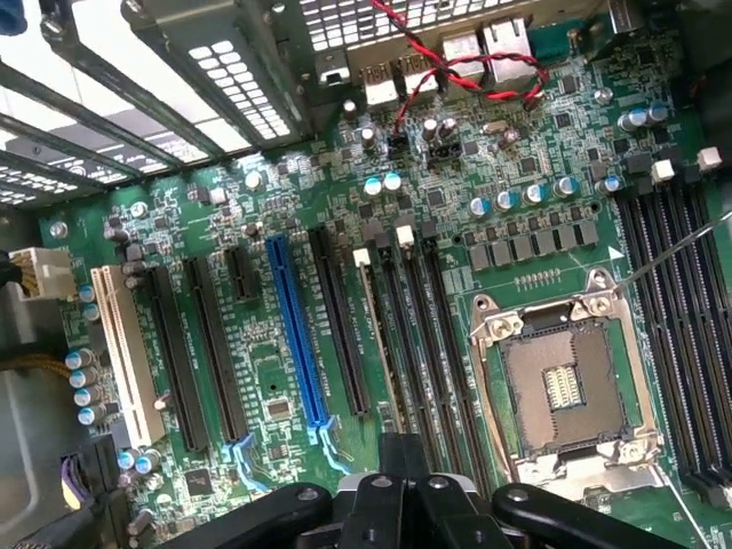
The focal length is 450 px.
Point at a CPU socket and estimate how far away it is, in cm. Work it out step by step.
Pixel: (569, 383)
Endpoints: (546, 302), (586, 490)
Span in pixels = sqrt((586 - 546)^2 + (490 - 302)^2) = 192 px
True span ≈ 8.7 cm
Depth = focal length * true span / span in pixels = 450 * 8.7 / 192 = 20.4 cm
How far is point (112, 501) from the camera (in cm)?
20.9
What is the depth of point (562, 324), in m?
0.211
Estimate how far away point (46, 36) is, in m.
0.110
